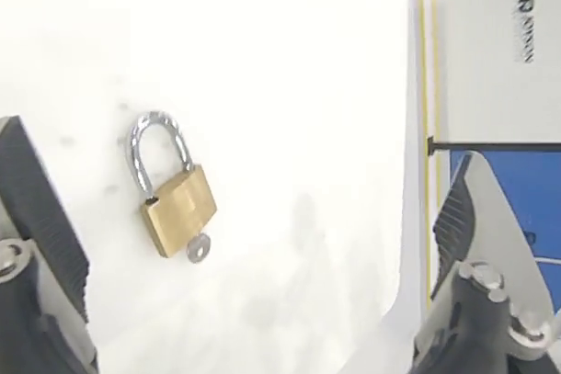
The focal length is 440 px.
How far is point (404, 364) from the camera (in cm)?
279.8
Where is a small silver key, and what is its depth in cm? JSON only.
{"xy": [195, 251], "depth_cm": 27.9}
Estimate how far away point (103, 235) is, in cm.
22.3
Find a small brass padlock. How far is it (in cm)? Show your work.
Location: (177, 202)
Edge pixels: (144, 197), (205, 174)
Size in the image = √((205 - 144)² + (197 - 174)²) = 65 px
True size ≈ 4.0 cm
Distance = focal length · true size / size in the image = 440 · 4.0 / 65 = 27.1 cm
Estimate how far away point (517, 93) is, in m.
2.847
